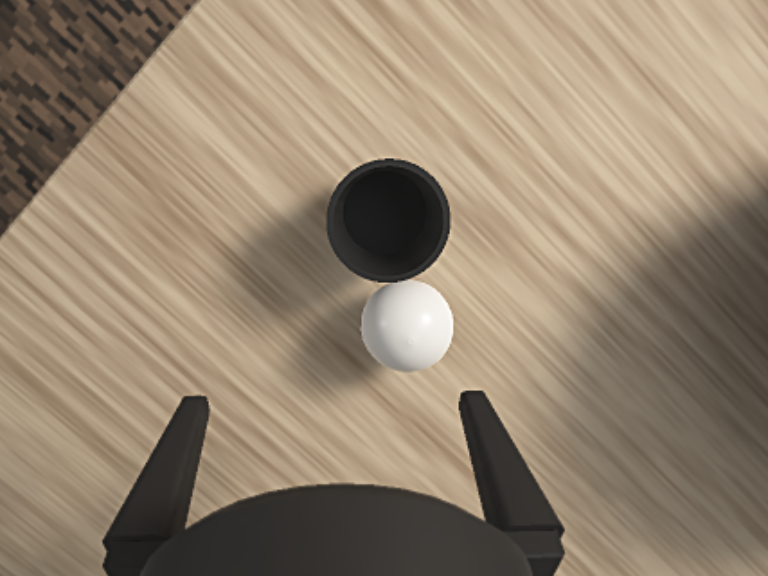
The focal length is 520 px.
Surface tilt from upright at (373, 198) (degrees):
90
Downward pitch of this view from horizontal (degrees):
76
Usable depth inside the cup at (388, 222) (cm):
3
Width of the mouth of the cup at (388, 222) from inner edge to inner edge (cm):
4
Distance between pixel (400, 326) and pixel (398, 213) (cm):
5
